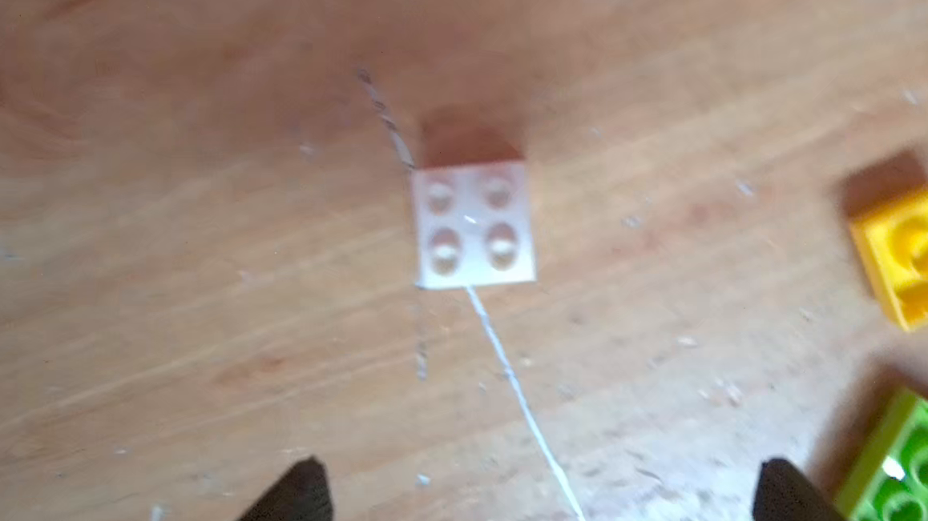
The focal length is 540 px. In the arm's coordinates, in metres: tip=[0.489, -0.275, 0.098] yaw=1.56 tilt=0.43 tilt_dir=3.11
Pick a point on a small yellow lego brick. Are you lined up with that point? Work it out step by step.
Small yellow lego brick: at (923, 245)
Where the gripper would land: (537, 339)
Error right in the image: about 0.117 m
Error up in the image: about 0.029 m
Image right, in the arm's axes = (cos(yaw), sin(yaw)) = (cos(1.56), sin(1.56)) = (0.011, 1.000)
Image up, in the arm's axes = (-sin(yaw), cos(yaw)) = (-1.000, 0.011)
Move = error right * image right + error up * image up = 0.117 * (0.011, 1.000) + 0.029 * (-1.000, 0.011) = (-0.028, 0.117) m
New position = tip + move = (0.489, -0.275) + (-0.028, 0.117) = (0.461, -0.158) m
Length of the move = sqrt((-0.028)^2 + 0.117^2) = 0.120 m
Lined up (within 0.02 m)? 0.120 >= 0.02, so no
